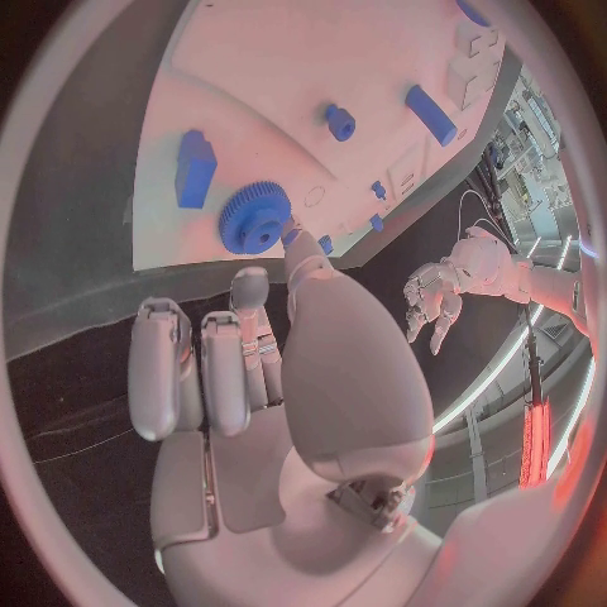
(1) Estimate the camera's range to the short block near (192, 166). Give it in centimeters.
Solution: Roughly 5.1 centimeters
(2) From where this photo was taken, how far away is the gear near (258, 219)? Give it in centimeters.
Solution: Roughly 11.5 centimeters
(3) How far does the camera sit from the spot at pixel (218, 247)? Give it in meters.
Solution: Roughly 0.141 meters
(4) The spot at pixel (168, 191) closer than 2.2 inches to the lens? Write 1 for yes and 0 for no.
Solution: 0
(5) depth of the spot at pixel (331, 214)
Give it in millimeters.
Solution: Roughly 207 millimeters
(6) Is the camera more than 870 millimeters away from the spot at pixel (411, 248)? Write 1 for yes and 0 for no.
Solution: 0
